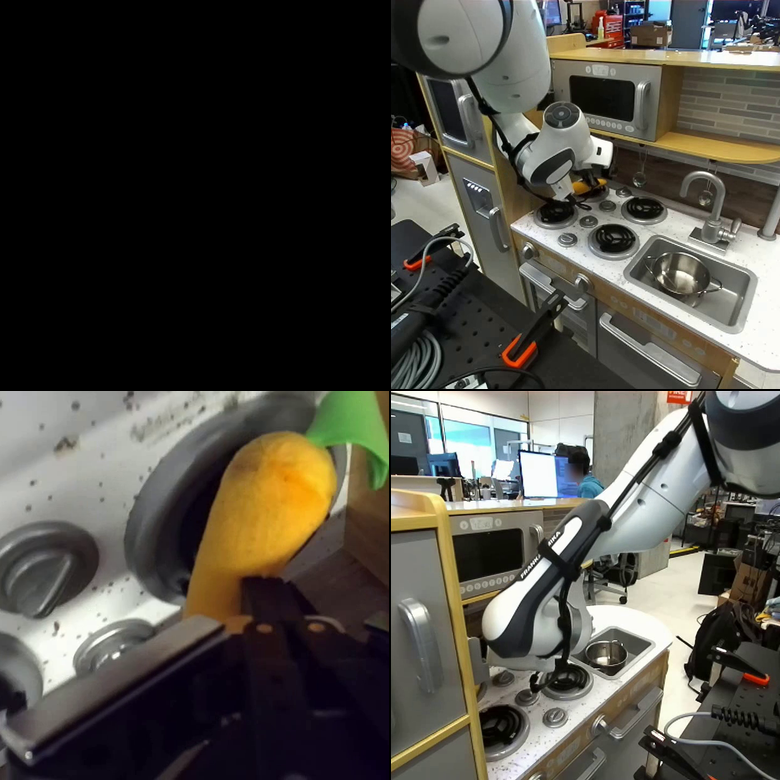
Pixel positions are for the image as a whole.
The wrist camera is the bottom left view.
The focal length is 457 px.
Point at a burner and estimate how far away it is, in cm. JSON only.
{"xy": [178, 506], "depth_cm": 21.1}
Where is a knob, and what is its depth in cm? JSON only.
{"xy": [40, 572], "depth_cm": 19.4}
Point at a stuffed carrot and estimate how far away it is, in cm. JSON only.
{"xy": [262, 512], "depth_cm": 16.0}
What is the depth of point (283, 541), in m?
0.16
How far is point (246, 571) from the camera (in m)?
0.17
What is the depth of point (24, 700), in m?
0.25
